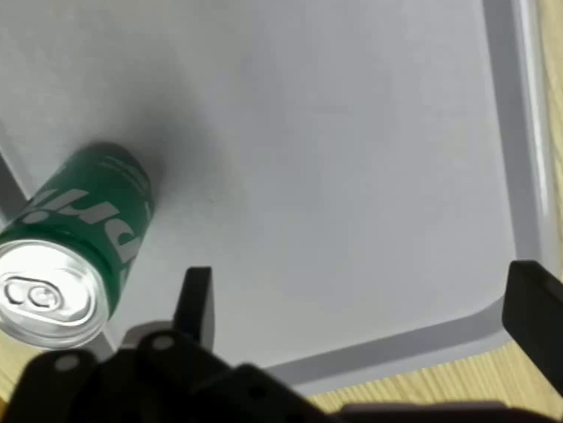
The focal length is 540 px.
What's the distance between the grey rectangular plastic-looking tray @ x=316, y=91 and the green can @ x=62, y=254 in centimeters? 15.4 centimeters
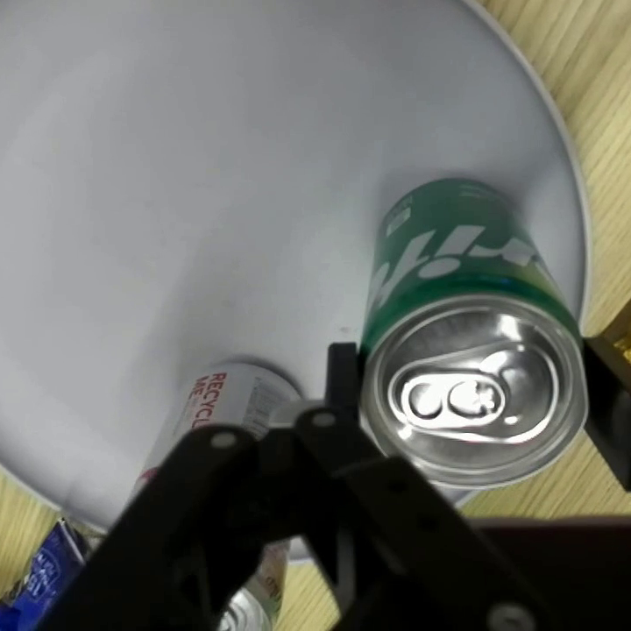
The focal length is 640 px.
What's the distance between the silver can @ x=235, y=395 and the green Sprite can @ x=472, y=384 in centimeters? 11.7 centimeters
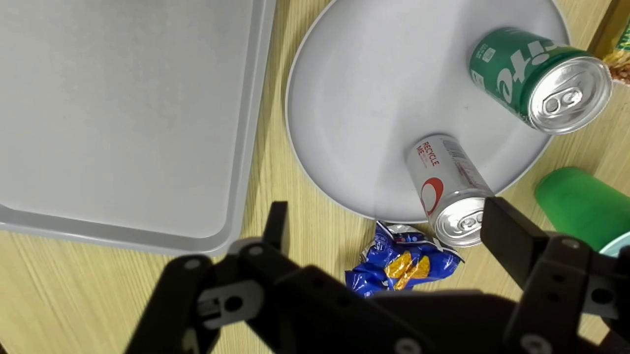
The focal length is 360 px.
What's the distance between the tray @ x=134, y=74 and the green can @ x=545, y=79 in centimeters? 33.1 centimeters
